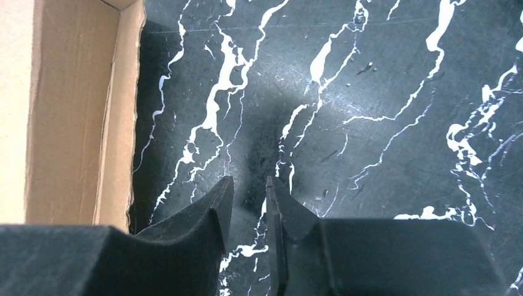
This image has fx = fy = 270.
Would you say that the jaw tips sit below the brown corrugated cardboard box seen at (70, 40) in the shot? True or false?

True

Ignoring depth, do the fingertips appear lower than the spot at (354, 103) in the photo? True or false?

True

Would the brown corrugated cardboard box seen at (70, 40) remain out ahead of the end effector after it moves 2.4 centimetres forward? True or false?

True

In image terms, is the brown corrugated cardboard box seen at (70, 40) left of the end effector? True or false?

True

